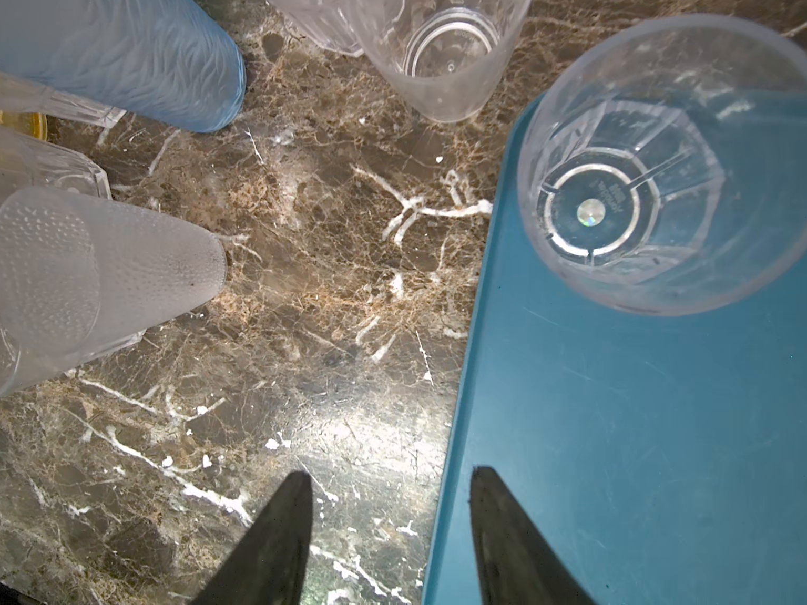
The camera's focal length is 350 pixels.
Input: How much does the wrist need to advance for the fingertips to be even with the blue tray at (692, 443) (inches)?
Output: approximately 2.9 inches
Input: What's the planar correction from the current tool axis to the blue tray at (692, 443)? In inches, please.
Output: 6.4 inches right and 2.7 inches down
